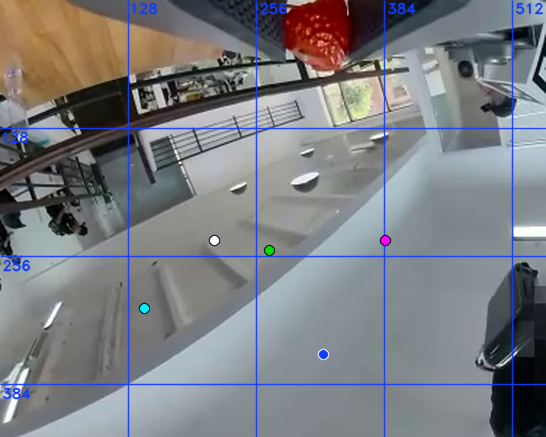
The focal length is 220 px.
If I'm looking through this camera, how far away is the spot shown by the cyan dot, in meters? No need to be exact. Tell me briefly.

4.6 m from the camera.

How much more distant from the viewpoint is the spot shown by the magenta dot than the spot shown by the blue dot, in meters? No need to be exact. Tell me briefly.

0.3 m, approximately.

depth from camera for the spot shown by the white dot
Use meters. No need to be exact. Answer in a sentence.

It's about 6.7 m away.

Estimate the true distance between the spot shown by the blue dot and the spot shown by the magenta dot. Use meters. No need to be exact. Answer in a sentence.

It's about 1.3 m.

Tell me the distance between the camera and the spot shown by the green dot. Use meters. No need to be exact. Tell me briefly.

Maybe 5.2 m.

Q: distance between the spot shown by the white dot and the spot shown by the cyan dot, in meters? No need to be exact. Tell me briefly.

Close to 2.7 m.

